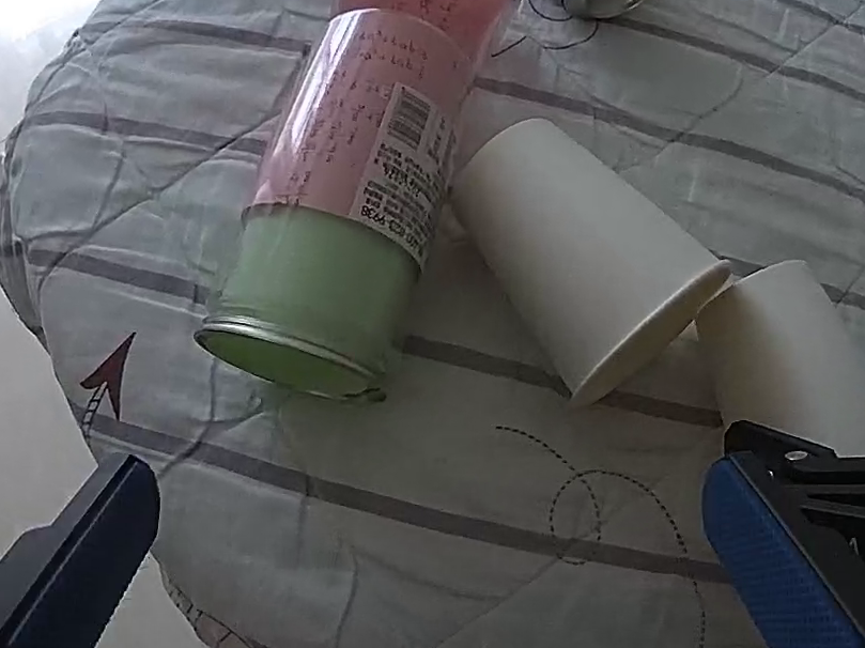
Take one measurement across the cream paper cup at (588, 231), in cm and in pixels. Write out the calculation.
Actual span ≈ 5.7 cm
Opposite edges: (514, 306), (632, 188)
Span in pixels = √((632 − 514)² + (306 − 188)²) = 167 px
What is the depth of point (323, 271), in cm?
19.8
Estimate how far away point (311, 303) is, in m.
0.194
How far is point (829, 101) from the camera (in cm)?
30.9
